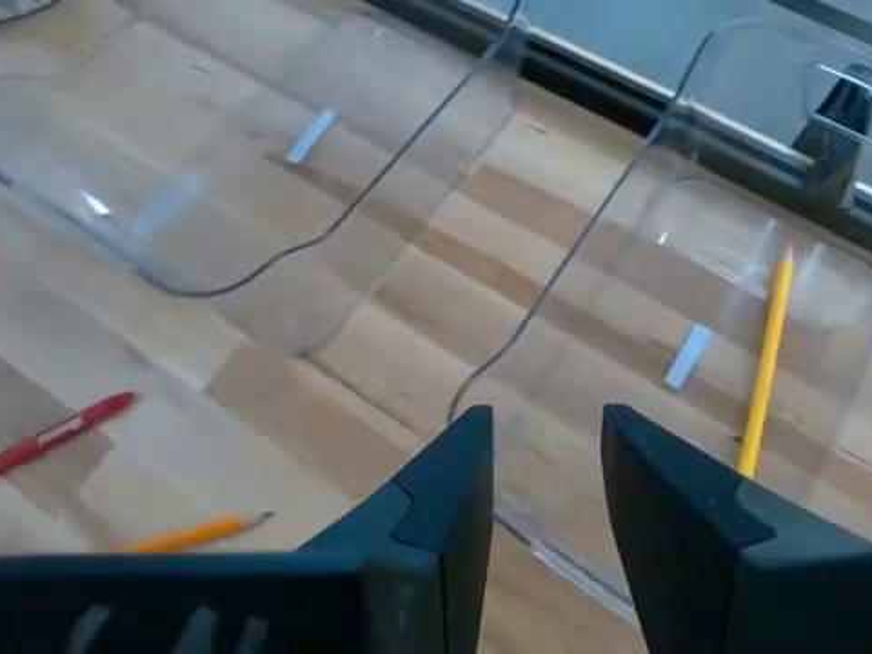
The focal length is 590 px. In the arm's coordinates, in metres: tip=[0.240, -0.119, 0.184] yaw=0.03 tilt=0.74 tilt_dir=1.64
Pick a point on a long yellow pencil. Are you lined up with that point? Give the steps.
Long yellow pencil: pixel (767, 364)
Spot straight below the gripper: (535, 517)
Gap right in the image ≈ 0.127 m
Gap up in the image ≈ 0.079 m
Image right, in the arm's axes = (cos(yaw), sin(yaw)) = (cos(0.03), sin(0.03)) = (1.000, 0.030)
Image up, in the arm's axes = (-sin(yaw), cos(yaw)) = (-0.030, 1.000)
Move = gap right × image right + gap up × image up = 0.127 × (1.000, 0.030) + 0.079 × (-0.030, 1.000) = (0.125, 0.083) m
Goal = tip + move = (0.240, -0.119) + (0.125, 0.083) = (0.365, -0.036) m
Distance to move = √(0.125² + 0.083²) = 0.150 m
Lined up (within 0.02 m)? 0.150 ≥ 0.02, so no
